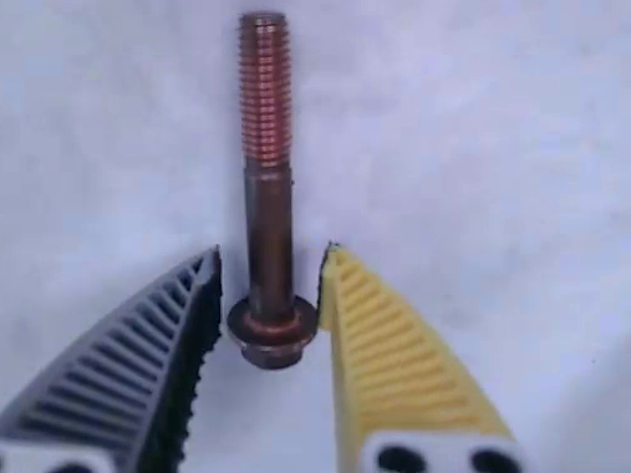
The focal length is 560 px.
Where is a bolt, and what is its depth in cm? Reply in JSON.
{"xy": [269, 163], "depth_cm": 11.9}
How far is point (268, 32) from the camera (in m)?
0.11
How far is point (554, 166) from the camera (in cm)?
13.1
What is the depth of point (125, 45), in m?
0.11
